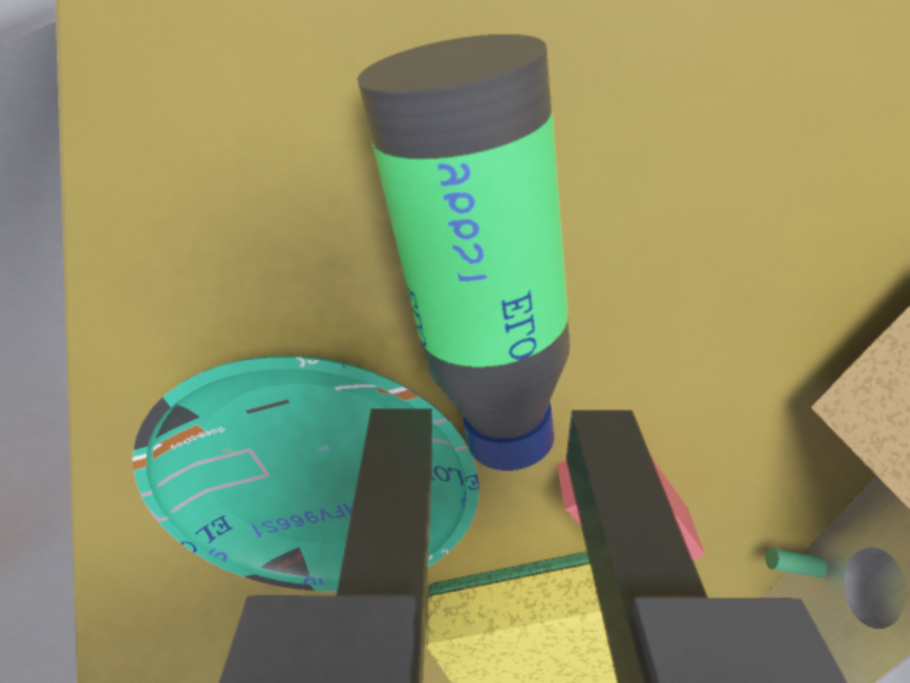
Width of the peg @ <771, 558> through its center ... 1 centimeter
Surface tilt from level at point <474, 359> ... 14 degrees
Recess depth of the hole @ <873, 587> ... 1 centimeter
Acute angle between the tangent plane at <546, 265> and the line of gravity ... 41 degrees
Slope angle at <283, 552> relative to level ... 25 degrees
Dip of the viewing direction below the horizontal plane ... 54 degrees
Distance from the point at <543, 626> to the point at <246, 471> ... 14 centimeters
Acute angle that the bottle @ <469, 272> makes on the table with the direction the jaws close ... 80 degrees
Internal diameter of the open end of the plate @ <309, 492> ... 12 centimeters
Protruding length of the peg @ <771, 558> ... 2 centimeters
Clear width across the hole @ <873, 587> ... 3 centimeters
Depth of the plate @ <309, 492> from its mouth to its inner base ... 1 centimeter
